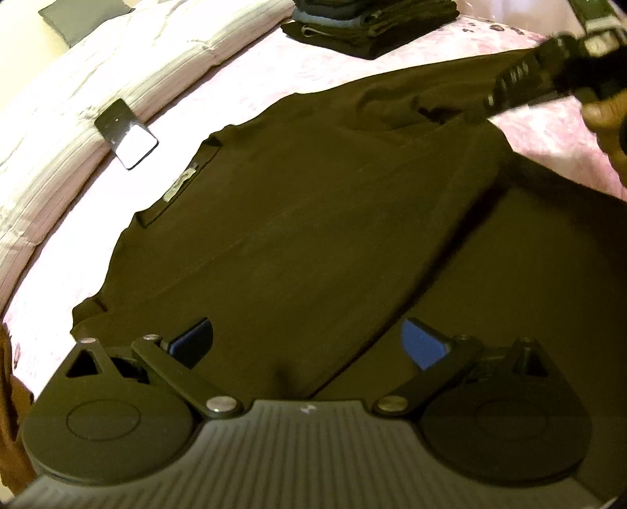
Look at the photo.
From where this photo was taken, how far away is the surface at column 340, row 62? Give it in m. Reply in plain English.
From the viewpoint of this photo, the surface at column 340, row 62 is 0.427 metres away.
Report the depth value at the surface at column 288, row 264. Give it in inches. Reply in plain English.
Measured from the camera, the surface at column 288, row 264 is 9.3 inches away.
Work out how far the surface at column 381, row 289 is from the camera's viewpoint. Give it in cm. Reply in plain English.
In camera coordinates, the surface at column 381, row 289 has a depth of 20.6 centimetres.
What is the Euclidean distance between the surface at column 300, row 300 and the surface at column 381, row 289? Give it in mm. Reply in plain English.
The 3D distance between the surface at column 300, row 300 and the surface at column 381, row 289 comes to 60 millimetres.
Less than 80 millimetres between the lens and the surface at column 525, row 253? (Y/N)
N
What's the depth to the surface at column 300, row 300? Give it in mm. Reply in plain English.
In this image, the depth of the surface at column 300, row 300 is roughly 218 millimetres.
